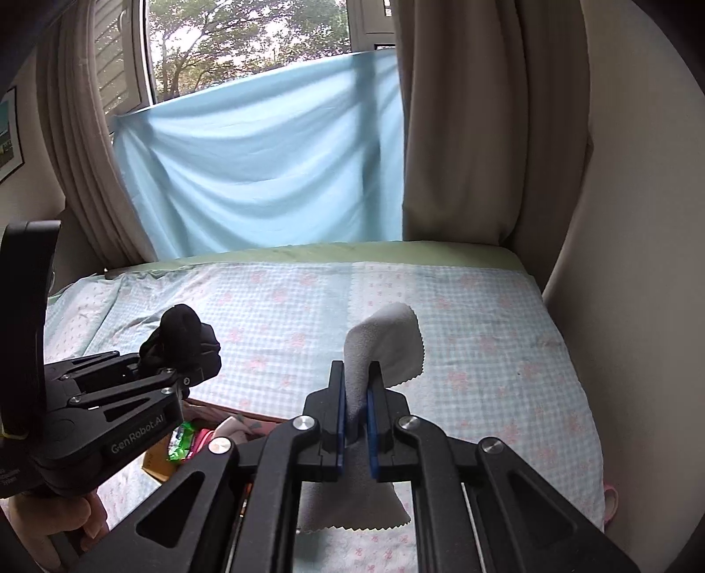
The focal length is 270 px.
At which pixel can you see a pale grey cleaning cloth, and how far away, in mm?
(387, 344), 128 mm

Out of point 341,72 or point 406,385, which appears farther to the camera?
point 341,72

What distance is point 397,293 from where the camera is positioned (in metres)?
0.68

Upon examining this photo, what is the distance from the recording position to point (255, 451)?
7.0cm

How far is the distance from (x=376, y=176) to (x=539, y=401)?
870 mm

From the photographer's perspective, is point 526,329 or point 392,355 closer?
point 392,355

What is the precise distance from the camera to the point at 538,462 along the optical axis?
34.2 centimetres

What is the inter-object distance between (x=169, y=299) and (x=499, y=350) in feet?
3.16

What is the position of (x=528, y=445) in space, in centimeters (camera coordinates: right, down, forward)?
(32.6, 26.7, 37.0)

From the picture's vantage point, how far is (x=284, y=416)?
1.575 ft

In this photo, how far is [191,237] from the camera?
3.657 ft

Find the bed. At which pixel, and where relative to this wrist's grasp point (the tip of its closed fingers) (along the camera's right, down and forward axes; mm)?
[484,353], offset (283, 74, 399)

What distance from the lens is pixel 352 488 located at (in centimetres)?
9.9

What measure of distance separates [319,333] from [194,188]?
86.9 cm

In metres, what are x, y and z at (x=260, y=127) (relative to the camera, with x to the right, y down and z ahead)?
(-0.328, -0.619, 0.775)

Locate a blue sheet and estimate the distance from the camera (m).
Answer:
(265,176), 0.912 m

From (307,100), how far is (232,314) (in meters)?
0.73

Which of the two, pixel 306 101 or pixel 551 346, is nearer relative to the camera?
pixel 551 346

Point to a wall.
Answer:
(616, 221)

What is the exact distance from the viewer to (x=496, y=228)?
29.26 inches

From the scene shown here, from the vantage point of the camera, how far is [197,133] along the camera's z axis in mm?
763
